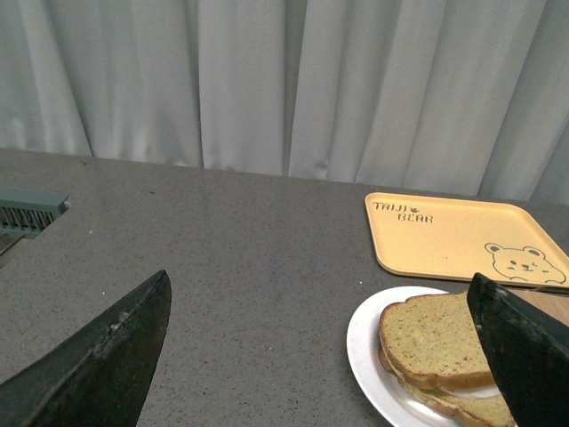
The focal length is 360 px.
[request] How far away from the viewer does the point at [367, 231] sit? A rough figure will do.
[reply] ~61 centimetres.
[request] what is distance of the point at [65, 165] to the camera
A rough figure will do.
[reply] ~76 centimetres.
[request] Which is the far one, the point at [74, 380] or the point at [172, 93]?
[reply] The point at [172, 93].
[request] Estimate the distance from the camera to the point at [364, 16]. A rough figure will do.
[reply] ~57 centimetres.
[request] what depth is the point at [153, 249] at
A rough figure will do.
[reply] ~53 centimetres.
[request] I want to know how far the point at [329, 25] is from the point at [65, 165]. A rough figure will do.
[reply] ~61 centimetres.
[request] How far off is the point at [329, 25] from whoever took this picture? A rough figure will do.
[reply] ~58 centimetres.
